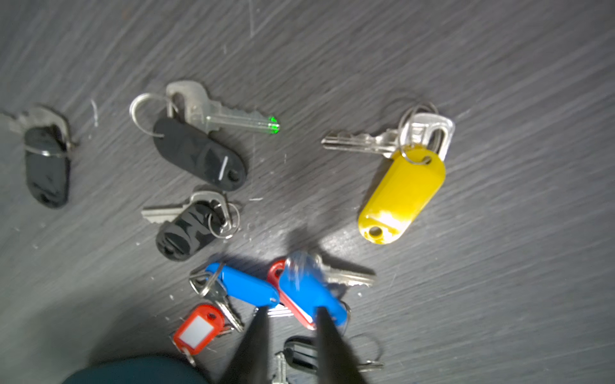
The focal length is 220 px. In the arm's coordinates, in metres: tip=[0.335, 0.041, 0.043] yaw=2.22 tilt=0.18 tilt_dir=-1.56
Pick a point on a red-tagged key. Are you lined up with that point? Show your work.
Red-tagged key: at (201, 327)
Where the gripper would land: (306, 275)
Error right in the picture ≈ -0.074 m
Error up in the picture ≈ -0.056 m
Picture right, in the arm's axes = (cos(yaw), sin(yaw)) = (cos(2.22), sin(2.22)) = (-0.605, 0.797)
Picture up, in the arm's axes = (-sin(yaw), cos(yaw)) = (-0.797, -0.605)
Move = error right × picture right + error up × picture up = -0.074 × (-0.605, 0.797) + (-0.056) × (-0.797, -0.605) = (0.089, -0.025) m
New position = tip + move = (0.335, 0.041) + (0.089, -0.025) = (0.424, 0.016) m
Length of the move = √(0.089² + (-0.025)²) = 0.092 m
Lined up (within 0.02 m)? 0.092 ≥ 0.02, so no
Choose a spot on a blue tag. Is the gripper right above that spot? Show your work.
Blue tag: at (246, 288)
Where the gripper would land: (306, 275)
Error right in the picture ≈ -0.036 m
Error up in the picture ≈ -0.016 m
Picture right, in the arm's axes = (cos(yaw), sin(yaw)) = (cos(2.22), sin(2.22)) = (-0.605, 0.797)
Picture up, in the arm's axes = (-sin(yaw), cos(yaw)) = (-0.797, -0.605)
Move = error right × picture right + error up × picture up = -0.036 × (-0.605, 0.797) + (-0.016) × (-0.797, -0.605) = (0.035, -0.019) m
New position = tip + move = (0.335, 0.041) + (0.035, -0.019) = (0.370, 0.022) m
Length of the move = √(0.035² + (-0.019)²) = 0.040 m
Lined up (within 0.02 m)? 0.040 ≥ 0.02, so no
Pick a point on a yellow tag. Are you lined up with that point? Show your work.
Yellow tag: at (411, 183)
Where the gripper would land: (306, 275)
Error right in the picture ≈ 0.046 m
Error up in the picture ≈ 0.051 m
Picture right, in the arm's axes = (cos(yaw), sin(yaw)) = (cos(2.22), sin(2.22)) = (-0.605, 0.797)
Picture up, in the arm's axes = (-sin(yaw), cos(yaw)) = (-0.797, -0.605)
Move = error right × picture right + error up × picture up = 0.046 × (-0.605, 0.797) + 0.051 × (-0.797, -0.605) = (-0.068, 0.006) m
New position = tip + move = (0.335, 0.041) + (-0.068, 0.006) = (0.267, 0.047) m
Length of the move = √((-0.068)² + 0.006²) = 0.068 m
Lined up (within 0.02 m)? 0.068 ≥ 0.02, so no
